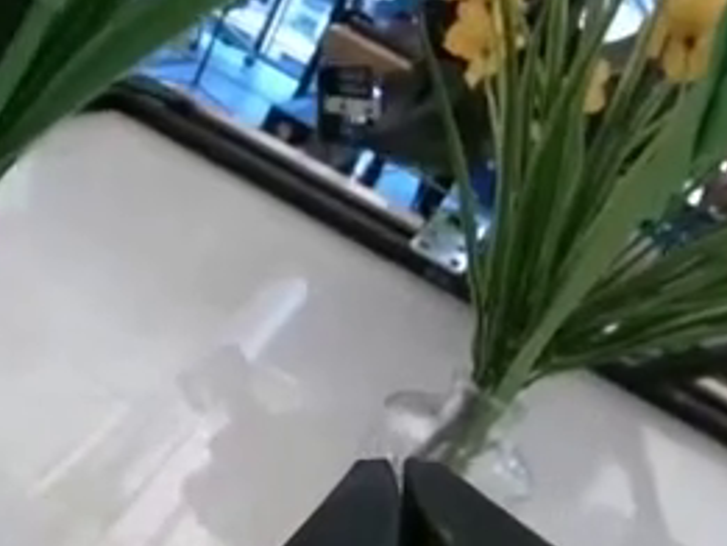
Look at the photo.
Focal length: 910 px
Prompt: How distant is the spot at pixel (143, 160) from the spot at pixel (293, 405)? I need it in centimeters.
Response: 34

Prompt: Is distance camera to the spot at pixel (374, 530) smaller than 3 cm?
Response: no

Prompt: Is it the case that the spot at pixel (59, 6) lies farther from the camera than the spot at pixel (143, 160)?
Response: no

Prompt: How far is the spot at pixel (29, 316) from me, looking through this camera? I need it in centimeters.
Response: 46

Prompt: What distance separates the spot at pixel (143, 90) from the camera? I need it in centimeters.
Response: 85

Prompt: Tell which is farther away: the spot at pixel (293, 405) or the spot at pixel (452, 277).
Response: spot at pixel (452, 277)

